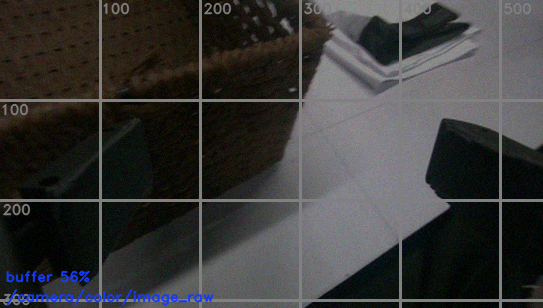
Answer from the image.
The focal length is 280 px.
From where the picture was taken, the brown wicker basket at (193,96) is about 10.3cm away.
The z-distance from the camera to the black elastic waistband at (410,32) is 30.2cm.
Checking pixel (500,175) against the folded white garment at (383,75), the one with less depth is pixel (500,175).
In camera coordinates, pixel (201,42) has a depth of 26.7cm.
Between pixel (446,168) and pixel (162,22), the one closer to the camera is pixel (446,168).
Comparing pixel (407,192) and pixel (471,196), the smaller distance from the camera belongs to pixel (471,196).
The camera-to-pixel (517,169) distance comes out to 6.2cm.
